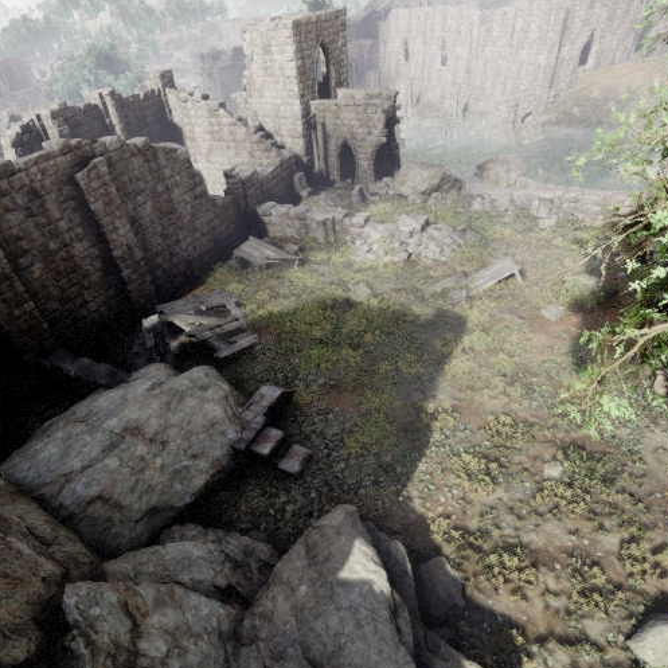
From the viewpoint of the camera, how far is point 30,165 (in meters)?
14.2

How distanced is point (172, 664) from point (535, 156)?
44.5 meters

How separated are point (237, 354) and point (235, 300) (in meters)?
4.05

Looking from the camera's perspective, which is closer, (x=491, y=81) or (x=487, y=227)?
(x=487, y=227)

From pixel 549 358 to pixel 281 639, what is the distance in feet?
36.7

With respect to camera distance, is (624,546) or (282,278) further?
(282,278)

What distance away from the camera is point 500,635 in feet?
25.7

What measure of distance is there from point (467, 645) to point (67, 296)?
56.1 ft

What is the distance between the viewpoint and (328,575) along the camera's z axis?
300 inches

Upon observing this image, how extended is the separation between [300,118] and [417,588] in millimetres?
30380

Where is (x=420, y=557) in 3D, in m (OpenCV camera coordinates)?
(1.84, 4.85, 9.16)

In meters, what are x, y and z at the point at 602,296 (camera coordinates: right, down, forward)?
(9.13, -1.22, 15.68)

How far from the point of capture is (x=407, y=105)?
6090cm

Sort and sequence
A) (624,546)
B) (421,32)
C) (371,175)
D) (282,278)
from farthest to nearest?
(421,32), (371,175), (282,278), (624,546)

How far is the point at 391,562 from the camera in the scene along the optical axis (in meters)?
8.22

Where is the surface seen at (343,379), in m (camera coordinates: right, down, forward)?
(0.26, 1.53, 14.02)

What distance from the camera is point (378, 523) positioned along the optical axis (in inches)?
390

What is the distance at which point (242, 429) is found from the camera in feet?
38.5

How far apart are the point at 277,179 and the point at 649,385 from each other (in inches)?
875

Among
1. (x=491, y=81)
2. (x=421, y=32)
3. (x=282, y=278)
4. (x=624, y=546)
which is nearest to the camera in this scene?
(x=624, y=546)

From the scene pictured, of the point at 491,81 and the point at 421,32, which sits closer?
the point at 491,81

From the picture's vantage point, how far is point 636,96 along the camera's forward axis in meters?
42.4

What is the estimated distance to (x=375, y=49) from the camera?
6982 centimetres
